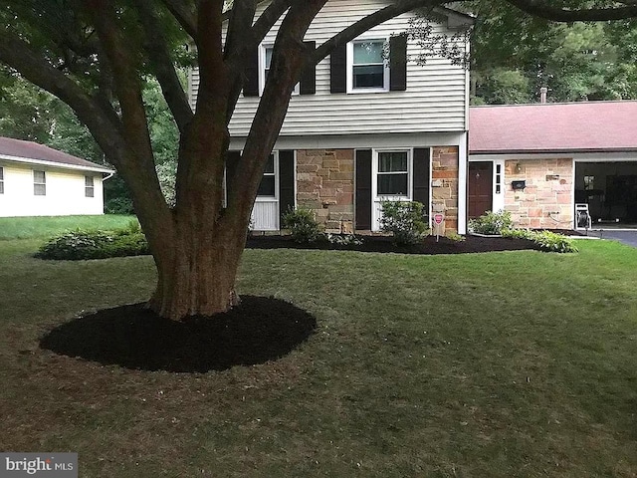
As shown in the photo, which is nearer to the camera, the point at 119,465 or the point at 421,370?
the point at 119,465

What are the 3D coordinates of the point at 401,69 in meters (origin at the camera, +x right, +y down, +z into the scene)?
(1.82, -3.71, 10.98)

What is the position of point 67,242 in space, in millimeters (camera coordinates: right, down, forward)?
(-4831, 67, 9648)

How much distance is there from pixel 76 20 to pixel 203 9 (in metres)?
3.15

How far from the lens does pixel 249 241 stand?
10.6 m

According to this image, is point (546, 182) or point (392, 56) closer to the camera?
point (392, 56)

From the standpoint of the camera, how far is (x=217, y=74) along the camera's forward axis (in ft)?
13.3

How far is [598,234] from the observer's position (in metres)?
13.4

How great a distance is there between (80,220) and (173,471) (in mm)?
17340

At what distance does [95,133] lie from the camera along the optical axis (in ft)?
13.1

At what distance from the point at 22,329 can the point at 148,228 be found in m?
1.83

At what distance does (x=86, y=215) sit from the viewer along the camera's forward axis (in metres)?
21.1

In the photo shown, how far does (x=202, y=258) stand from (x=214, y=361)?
93 cm

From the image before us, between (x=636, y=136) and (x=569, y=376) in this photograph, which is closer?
(x=569, y=376)

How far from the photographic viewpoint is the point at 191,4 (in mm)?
5961

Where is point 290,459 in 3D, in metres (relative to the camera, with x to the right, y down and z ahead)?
(-0.16, 1.21, 2.76)

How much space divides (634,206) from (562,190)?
20.1ft

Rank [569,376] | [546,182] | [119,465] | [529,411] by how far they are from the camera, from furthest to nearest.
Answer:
[546,182]
[569,376]
[529,411]
[119,465]

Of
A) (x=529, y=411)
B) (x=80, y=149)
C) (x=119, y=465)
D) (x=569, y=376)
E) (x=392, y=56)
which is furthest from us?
(x=80, y=149)

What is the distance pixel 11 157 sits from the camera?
16.6m

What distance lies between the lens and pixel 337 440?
2.98m

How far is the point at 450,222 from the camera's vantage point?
11195 mm

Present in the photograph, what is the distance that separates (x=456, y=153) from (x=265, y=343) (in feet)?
26.0
